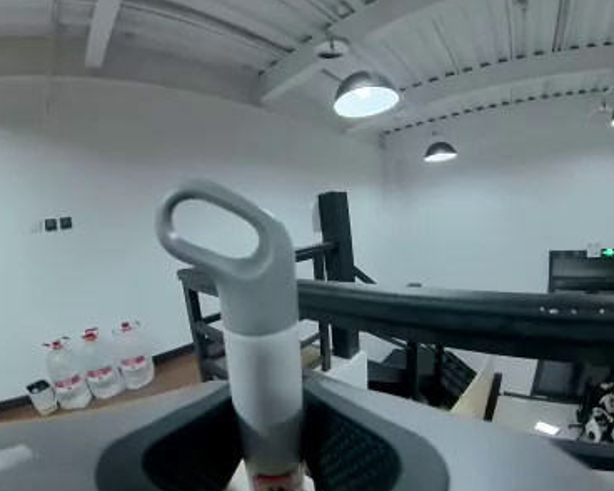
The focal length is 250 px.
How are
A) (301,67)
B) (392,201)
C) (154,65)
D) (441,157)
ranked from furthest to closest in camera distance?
(392,201) > (441,157) > (301,67) > (154,65)

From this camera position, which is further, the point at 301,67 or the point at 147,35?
the point at 301,67

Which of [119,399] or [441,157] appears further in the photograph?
[441,157]

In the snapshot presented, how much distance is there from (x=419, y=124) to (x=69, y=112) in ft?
18.785

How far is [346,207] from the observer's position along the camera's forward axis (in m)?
1.738

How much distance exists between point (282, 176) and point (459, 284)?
4.209 m

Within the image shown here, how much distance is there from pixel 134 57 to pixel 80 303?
2.231 meters

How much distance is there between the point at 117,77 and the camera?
1.622 metres

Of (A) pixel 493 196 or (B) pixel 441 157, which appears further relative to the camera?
(A) pixel 493 196

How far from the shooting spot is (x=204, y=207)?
234.5 centimetres

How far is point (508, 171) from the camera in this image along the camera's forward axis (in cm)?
401.5

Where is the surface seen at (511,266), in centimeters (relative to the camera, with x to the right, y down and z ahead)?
(394.1, 36.7, 419.5)

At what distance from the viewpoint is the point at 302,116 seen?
3418 mm

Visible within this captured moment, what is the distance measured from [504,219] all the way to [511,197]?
42.1cm

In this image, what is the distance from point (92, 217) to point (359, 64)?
3.305 meters

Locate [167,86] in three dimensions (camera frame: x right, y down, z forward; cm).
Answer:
(-130.2, -155.8, 198.2)

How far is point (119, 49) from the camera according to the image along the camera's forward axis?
5.165 feet

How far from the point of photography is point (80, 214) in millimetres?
1519

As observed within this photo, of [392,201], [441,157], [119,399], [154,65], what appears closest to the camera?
[119,399]

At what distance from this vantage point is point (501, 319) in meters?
0.272

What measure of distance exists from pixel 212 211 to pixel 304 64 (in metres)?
1.772

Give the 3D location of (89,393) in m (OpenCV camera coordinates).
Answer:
(-1.624, 1.122, 1.318)

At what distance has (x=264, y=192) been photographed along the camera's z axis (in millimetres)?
2920
